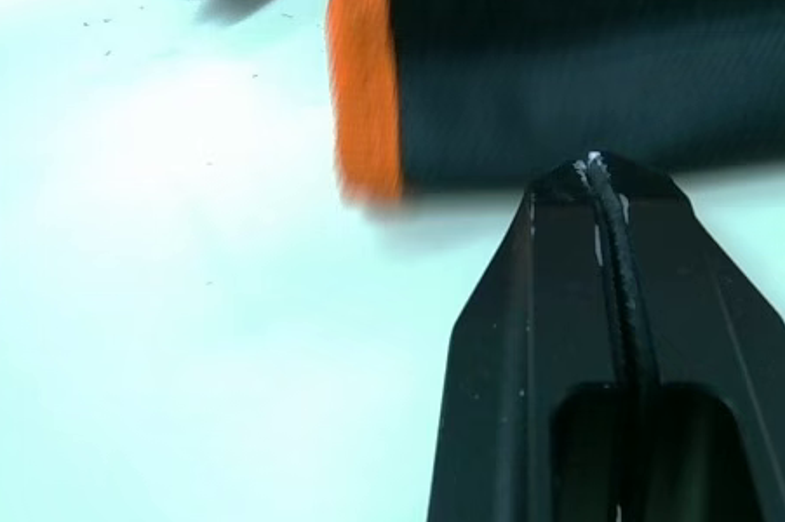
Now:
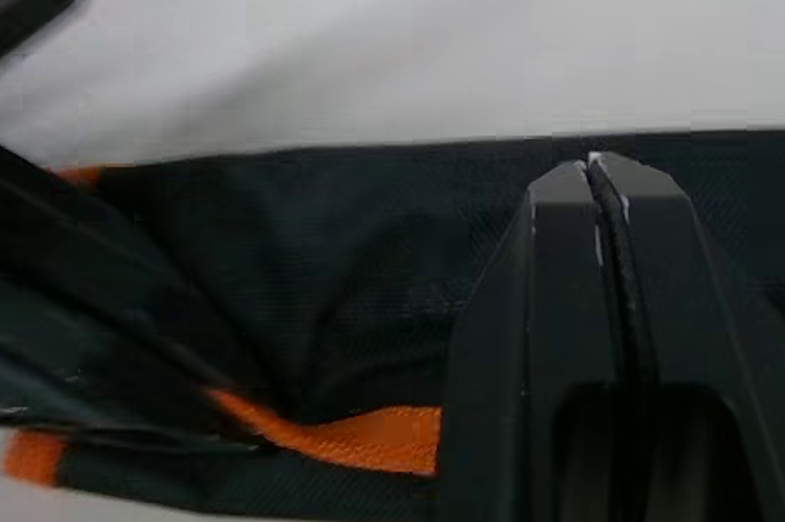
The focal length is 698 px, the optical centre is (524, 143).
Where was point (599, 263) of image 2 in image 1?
on the gripper
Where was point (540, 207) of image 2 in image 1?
on the gripper
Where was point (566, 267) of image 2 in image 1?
on the gripper
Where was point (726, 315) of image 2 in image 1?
on the gripper
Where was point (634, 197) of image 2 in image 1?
on the gripper
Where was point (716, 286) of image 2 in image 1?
on the gripper
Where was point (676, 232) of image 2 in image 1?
on the gripper
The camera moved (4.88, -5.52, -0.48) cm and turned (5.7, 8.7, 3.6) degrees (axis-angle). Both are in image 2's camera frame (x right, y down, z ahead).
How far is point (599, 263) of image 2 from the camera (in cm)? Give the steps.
Same point in image 1: it moves with the camera, so can't triangulate
Depth by eye ~ 6.7 cm
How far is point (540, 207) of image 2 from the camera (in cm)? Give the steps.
Same point in image 1: it moves with the camera, so can't triangulate
Depth by eye ~ 7.3 cm
